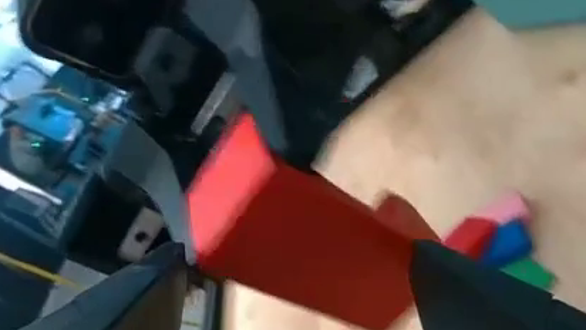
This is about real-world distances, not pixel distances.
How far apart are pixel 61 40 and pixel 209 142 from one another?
0.219ft

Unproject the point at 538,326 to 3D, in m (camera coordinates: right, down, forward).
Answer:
(0.035, 0.023, 0.067)

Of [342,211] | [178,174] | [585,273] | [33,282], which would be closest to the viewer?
[342,211]

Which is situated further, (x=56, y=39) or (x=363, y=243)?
(x=56, y=39)

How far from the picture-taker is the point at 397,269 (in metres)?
0.12

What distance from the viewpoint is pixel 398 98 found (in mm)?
587

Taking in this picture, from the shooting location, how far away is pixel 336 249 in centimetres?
10.8

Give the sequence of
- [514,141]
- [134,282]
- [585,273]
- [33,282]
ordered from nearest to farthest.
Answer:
[134,282], [585,273], [514,141], [33,282]

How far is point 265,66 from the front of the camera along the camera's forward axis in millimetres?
115

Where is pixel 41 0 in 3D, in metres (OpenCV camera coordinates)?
(-0.089, -0.059, 0.159)

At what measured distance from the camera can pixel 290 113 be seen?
0.354 ft

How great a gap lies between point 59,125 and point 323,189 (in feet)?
15.02

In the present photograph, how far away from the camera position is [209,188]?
0.11m

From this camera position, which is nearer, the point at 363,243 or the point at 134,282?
the point at 134,282

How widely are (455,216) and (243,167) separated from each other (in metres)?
0.34

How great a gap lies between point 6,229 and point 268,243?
460.4cm

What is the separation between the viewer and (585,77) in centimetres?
39.0

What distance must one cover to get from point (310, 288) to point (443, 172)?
1.196ft

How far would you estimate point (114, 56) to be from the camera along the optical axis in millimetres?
178

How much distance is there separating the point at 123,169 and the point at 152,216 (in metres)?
0.04

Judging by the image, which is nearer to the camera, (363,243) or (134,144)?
(363,243)

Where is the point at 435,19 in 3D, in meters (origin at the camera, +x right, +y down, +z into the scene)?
(0.179, -0.183, 0.598)

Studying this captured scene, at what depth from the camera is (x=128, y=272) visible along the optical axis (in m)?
0.08
